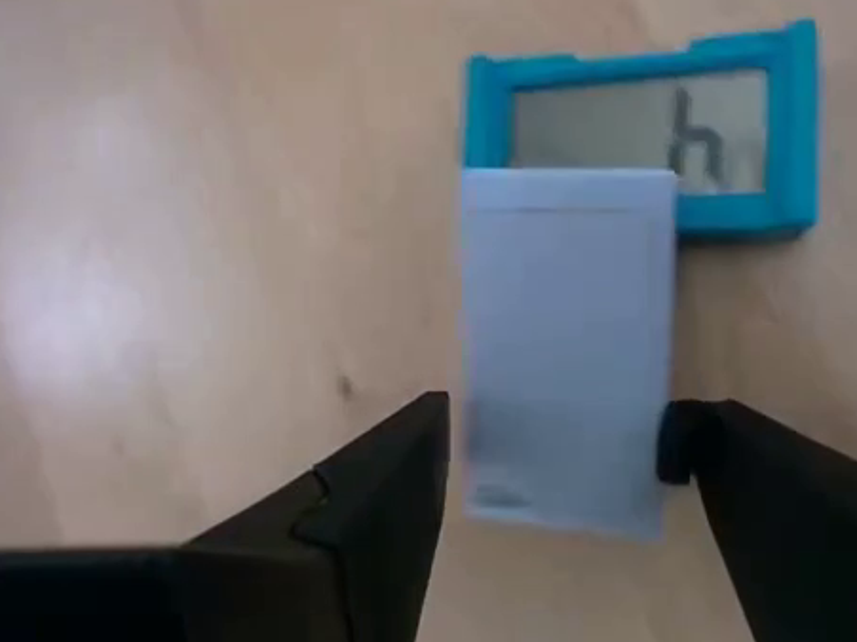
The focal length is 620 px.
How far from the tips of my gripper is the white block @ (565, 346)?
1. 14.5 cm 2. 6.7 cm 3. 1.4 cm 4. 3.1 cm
3
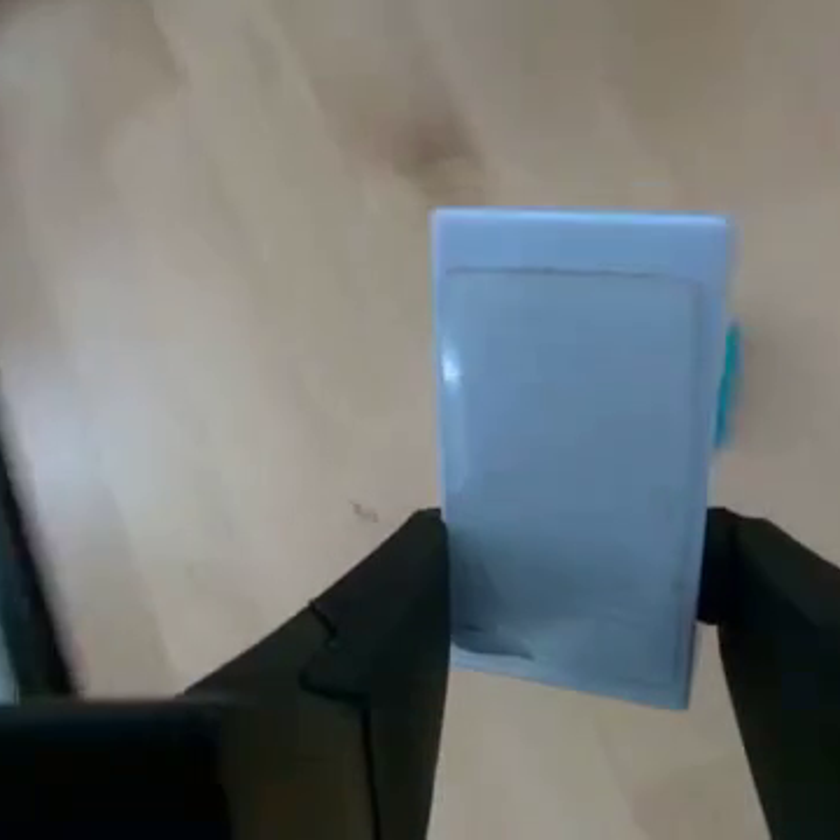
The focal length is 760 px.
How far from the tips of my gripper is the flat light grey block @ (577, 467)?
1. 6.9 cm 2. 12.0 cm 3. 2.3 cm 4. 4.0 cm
3
